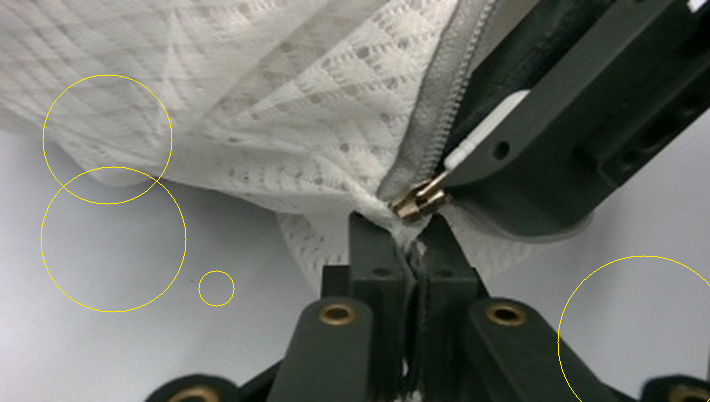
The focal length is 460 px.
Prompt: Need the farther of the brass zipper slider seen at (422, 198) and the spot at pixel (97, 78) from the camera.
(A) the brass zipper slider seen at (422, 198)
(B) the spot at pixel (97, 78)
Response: (B)

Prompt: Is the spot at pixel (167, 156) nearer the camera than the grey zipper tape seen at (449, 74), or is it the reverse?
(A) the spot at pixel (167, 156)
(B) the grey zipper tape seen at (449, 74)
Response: (B)

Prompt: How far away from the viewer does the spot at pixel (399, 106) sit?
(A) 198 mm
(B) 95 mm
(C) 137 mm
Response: (B)

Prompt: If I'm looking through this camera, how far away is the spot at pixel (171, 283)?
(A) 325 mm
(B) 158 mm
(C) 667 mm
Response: (B)

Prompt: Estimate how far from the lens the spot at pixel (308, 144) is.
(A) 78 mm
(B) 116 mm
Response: (B)

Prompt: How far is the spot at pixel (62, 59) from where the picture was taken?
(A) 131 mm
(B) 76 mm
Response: (A)

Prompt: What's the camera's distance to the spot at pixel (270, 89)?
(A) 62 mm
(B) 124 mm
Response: (B)

